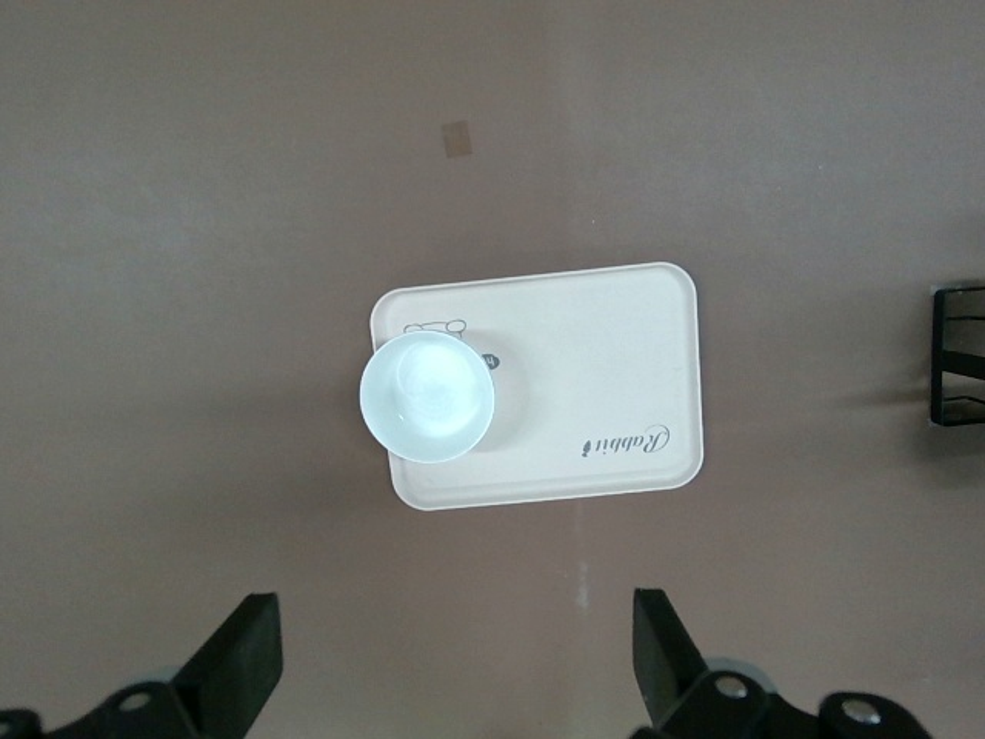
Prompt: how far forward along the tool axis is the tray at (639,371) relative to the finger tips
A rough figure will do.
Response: 0.41 metres

